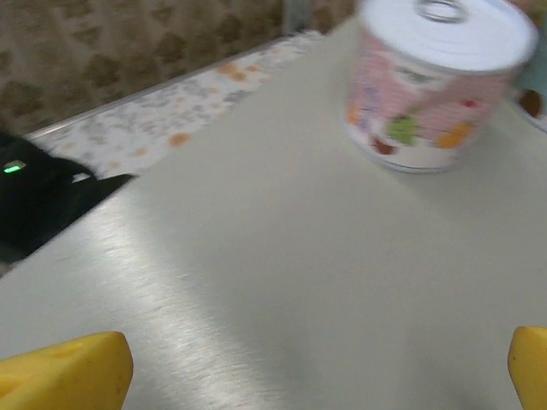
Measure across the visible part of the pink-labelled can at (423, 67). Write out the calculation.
Real span ≈ 6.8 cm
Edges: (360, 26), (490, 112)
Apparent span = √((490 - 360)² + (112 - 26)²) = 156 px
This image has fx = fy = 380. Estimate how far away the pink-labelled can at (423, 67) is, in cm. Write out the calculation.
Distance from the camera = focal length × real span / apparent span = 380 × 6.8 / 156 = 16.6 cm
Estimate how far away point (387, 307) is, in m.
0.147
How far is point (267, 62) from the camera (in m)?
0.811
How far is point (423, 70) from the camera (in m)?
0.148
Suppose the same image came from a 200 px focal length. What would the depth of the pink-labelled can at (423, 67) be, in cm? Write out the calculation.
Distance from the camera = focal length × real span / apparent span = 200 × 6.8 / 156 = 8.7 cm
